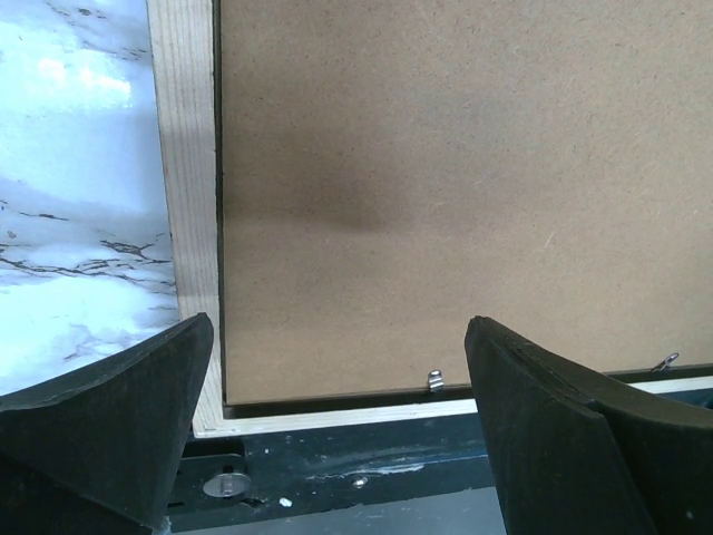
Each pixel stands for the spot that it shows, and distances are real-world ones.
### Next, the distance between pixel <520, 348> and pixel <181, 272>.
131 millimeters

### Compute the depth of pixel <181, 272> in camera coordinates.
174 millimeters

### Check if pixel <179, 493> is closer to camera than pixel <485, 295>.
No

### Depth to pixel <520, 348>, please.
108 millimeters

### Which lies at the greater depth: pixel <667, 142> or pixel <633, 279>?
Pixel <633, 279>

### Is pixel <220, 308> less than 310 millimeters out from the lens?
Yes

